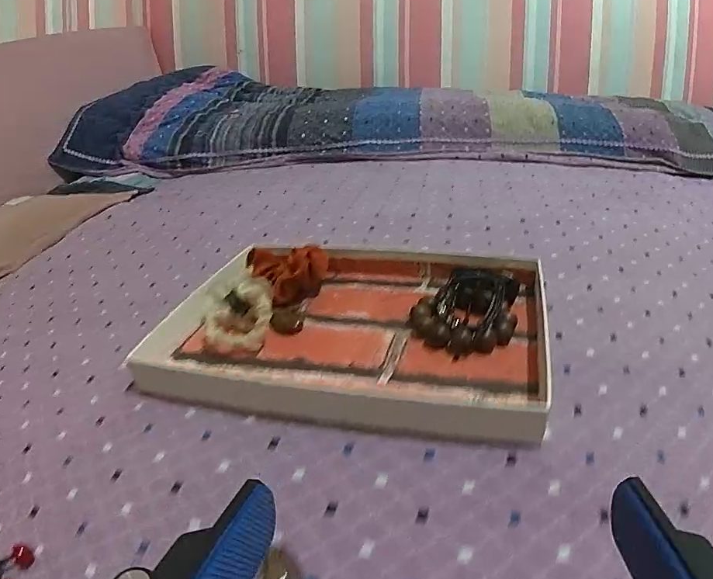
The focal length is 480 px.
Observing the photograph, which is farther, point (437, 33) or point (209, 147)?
point (437, 33)

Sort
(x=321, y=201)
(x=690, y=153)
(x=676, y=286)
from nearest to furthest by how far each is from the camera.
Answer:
(x=676, y=286) → (x=321, y=201) → (x=690, y=153)

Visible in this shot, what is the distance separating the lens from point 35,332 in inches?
19.66

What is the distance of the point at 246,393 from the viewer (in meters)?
0.332

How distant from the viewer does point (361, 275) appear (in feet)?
1.733

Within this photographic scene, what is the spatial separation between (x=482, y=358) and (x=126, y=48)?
1848 mm

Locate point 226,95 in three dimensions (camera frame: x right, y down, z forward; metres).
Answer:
(-0.447, -0.649, 1.468)

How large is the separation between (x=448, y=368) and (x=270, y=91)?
1.437m

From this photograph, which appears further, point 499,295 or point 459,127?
point 459,127

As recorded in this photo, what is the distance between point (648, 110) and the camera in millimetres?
1066

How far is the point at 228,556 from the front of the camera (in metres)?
0.083

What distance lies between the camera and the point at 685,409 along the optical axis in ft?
0.954

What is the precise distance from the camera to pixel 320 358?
39.8 cm

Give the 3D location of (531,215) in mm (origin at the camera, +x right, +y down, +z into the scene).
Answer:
(254, -115, 675)

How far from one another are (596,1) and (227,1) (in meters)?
1.346

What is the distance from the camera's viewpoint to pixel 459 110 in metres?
1.073

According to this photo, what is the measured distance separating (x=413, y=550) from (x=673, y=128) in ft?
4.081

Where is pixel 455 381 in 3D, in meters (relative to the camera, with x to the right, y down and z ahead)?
(0.074, 0.069, 0.352)

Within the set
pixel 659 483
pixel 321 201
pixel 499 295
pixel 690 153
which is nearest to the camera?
pixel 659 483

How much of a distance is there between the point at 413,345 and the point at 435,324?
27 millimetres

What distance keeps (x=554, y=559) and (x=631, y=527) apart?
0.158 meters

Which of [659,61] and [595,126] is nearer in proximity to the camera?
[595,126]

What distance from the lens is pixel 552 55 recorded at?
4.772ft
